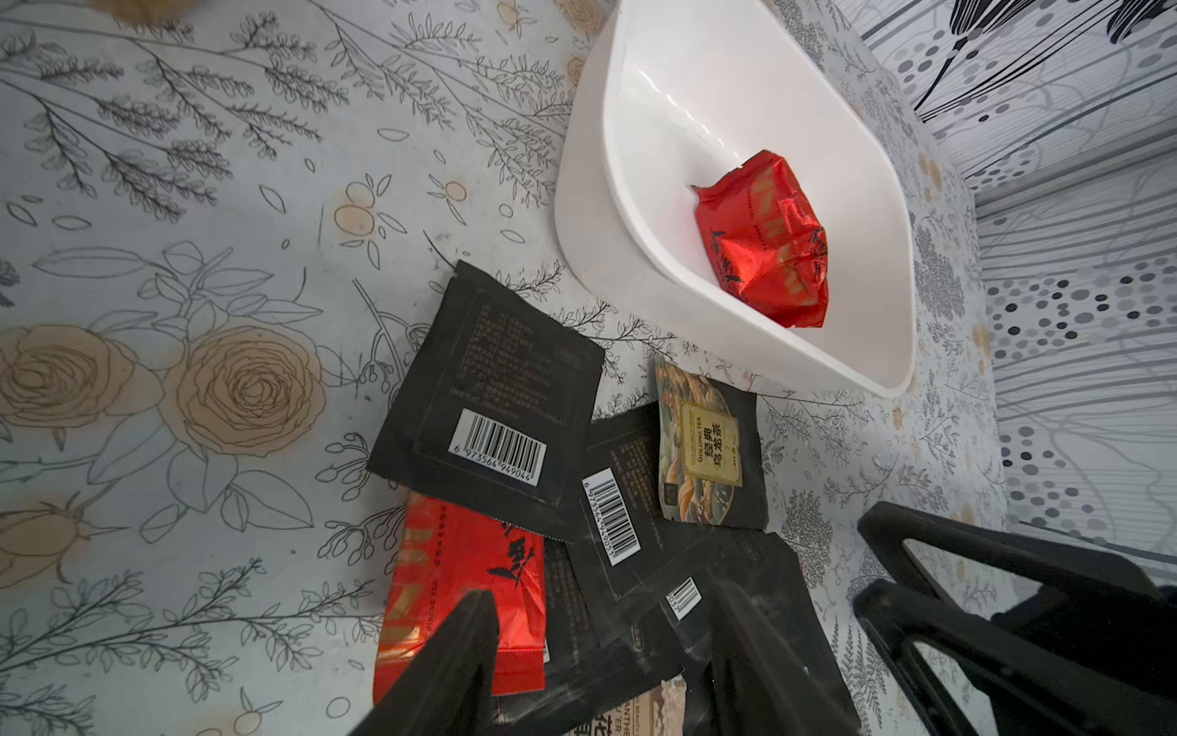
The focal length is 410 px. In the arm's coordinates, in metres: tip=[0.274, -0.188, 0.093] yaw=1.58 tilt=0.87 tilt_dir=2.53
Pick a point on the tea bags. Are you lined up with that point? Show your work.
Tea bags: at (497, 413)
Spot straight below the gripper: (497, 556)
Gap right in the picture ≈ 0.000 m
Gap up in the picture ≈ 0.047 m
Picture right, in the arm's axes = (cos(yaw), sin(yaw)) = (cos(1.58), sin(1.58)) = (-0.009, 1.000)
Picture up, in the arm's axes = (-sin(yaw), cos(yaw)) = (-1.000, -0.009)
Move = gap right × picture right + gap up × picture up = 0.000 × (-0.009, 1.000) + 0.047 × (-1.000, -0.009) = (-0.047, 0.000) m
New position = tip + move = (0.274, -0.188) + (-0.047, 0.000) = (0.227, -0.188) m
Length of the move = √((-0.047)² + 0.000²) = 0.047 m
Lined up (within 0.02 m)? 0.047 ≥ 0.02, so no
